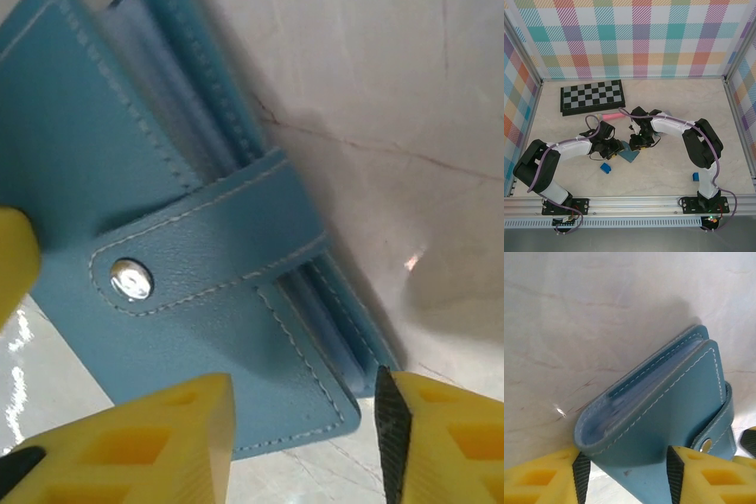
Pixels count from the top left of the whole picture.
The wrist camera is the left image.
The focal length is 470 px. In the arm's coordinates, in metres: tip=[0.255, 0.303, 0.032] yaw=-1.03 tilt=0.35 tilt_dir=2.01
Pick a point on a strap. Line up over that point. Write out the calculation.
Strap: pixel (222, 243)
Where the gripper would land: (313, 382)
Offset right in the image ≈ -0.016 m
Offset up in the image ≈ 0.031 m
Image right, in the arm's axes = (cos(yaw), sin(yaw)) = (cos(-1.03), sin(-1.03)) = (0.515, -0.857)
Image up, in the arm's axes = (-sin(yaw), cos(yaw)) = (0.857, 0.515)
Move = offset right × image right + offset up × image up = -0.016 × (0.515, -0.857) + 0.031 × (0.857, 0.515) = (0.018, 0.030) m
New position = tip + move = (0.255, 0.303) + (0.018, 0.030) = (0.273, 0.333) m
Distance to move = √(0.018² + 0.030²) = 0.035 m
Lined up to begin with (within 0.02 m)? 0.035 ≥ 0.02, so no
